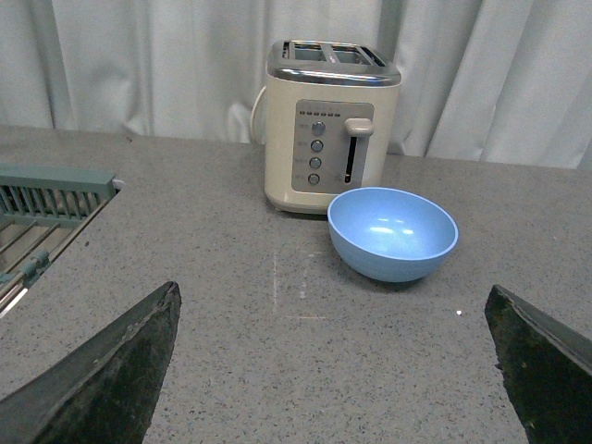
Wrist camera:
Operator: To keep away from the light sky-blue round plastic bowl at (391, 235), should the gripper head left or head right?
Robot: Left.
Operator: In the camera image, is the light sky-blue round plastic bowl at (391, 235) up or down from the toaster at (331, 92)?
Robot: Down.
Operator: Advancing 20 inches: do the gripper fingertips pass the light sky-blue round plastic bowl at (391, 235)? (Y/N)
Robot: Y.
